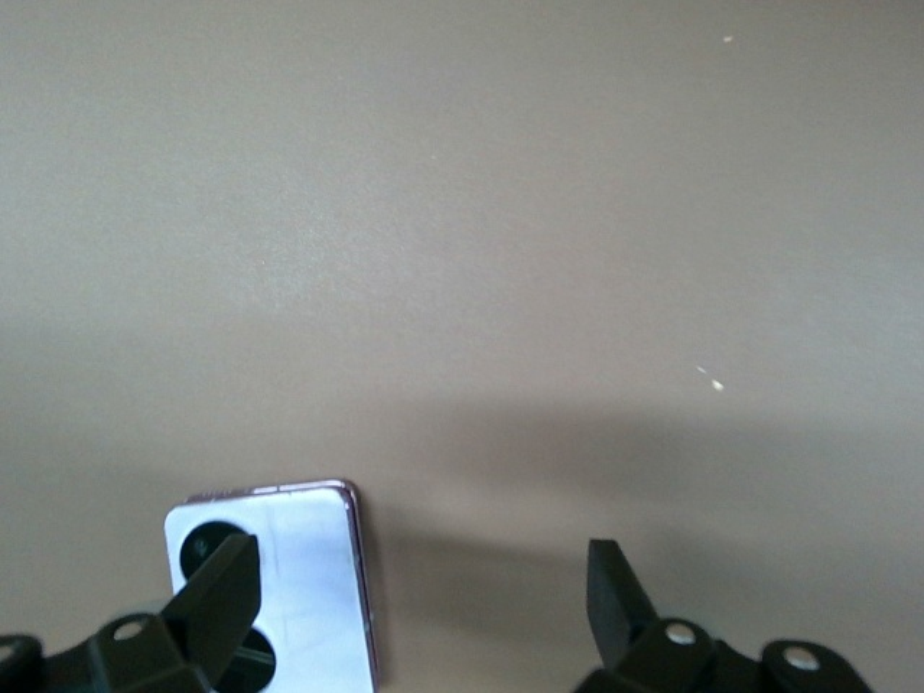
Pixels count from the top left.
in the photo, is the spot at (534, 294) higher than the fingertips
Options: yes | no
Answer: yes
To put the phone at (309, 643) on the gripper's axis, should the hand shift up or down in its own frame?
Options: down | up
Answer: down
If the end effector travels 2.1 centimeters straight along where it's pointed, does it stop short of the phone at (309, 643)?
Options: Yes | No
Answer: Yes
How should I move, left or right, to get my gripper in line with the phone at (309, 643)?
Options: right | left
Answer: left
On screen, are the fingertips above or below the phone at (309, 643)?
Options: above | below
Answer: above
